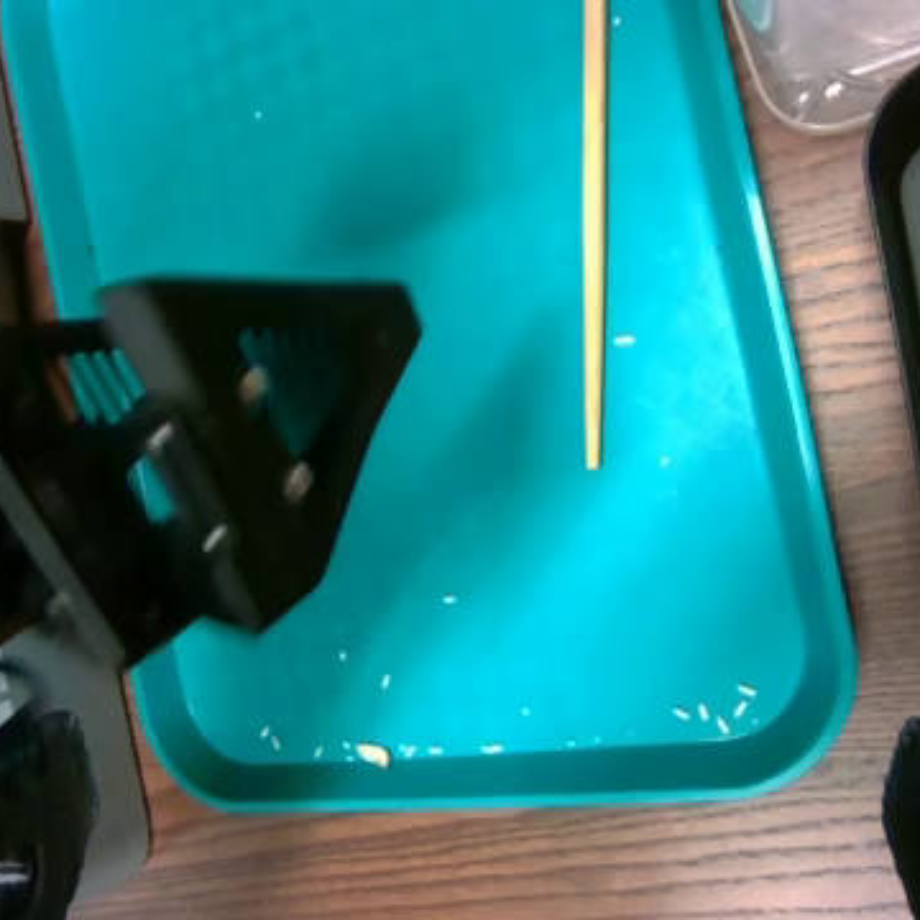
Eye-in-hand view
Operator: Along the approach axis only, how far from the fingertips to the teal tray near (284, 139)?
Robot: 28.3 centimetres
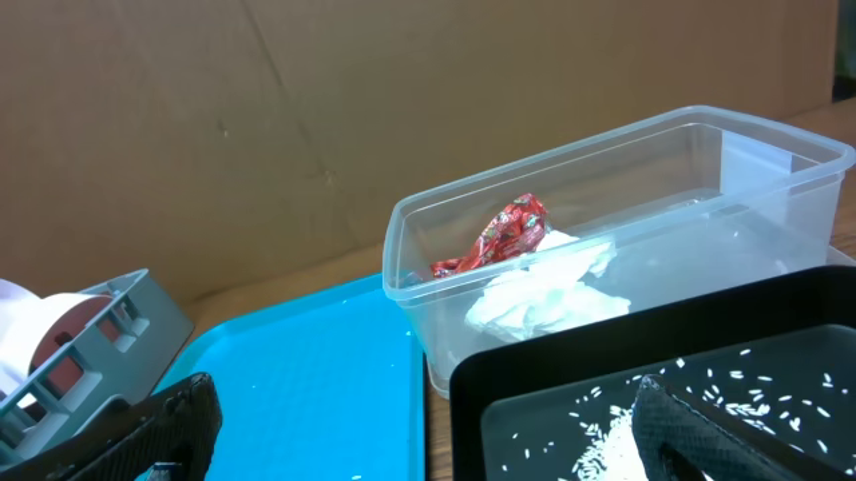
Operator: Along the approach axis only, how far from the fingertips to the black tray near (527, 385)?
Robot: 16.7 centimetres
